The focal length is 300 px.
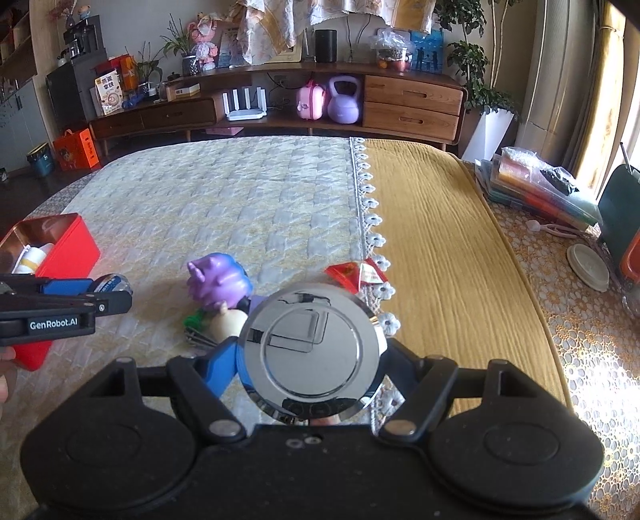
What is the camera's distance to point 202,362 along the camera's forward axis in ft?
0.31

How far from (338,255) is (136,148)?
84.52 inches

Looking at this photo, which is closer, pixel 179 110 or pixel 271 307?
pixel 271 307

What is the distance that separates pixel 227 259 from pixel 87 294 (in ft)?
0.37

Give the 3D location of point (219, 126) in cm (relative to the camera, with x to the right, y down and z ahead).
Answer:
(-55.5, -86.3, 154.5)

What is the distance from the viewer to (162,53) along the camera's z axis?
1468 mm

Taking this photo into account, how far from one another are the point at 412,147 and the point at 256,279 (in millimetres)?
381

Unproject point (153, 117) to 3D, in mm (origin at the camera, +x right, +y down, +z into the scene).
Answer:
(-1037, -1001, 1526)

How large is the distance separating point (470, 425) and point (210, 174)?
0.46 metres

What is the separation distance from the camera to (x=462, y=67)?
117.5cm

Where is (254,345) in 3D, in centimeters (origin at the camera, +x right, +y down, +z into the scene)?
(-2.3, 2.7, 11.0)

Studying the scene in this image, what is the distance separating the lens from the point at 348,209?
35.2 centimetres

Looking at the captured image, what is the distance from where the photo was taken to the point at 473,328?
0.23 m

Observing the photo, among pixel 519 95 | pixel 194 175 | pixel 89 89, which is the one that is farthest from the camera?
pixel 89 89

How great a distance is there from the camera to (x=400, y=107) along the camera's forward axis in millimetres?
1286

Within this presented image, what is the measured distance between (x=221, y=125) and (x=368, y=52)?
3.198ft

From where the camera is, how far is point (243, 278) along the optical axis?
0.23m

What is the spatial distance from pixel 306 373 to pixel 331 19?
1862mm

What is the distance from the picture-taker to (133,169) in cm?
45.2

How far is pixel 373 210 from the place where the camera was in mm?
350

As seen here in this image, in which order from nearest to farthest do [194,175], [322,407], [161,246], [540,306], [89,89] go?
[322,407] → [540,306] → [161,246] → [194,175] → [89,89]

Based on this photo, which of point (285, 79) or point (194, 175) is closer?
point (194, 175)

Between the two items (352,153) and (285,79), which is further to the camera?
(285,79)
